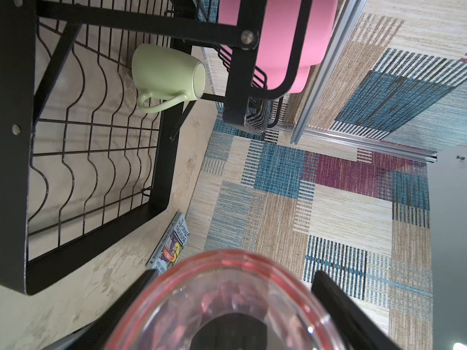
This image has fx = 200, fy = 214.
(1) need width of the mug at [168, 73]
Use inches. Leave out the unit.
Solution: 4.7
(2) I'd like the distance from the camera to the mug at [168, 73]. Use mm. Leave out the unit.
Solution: 310
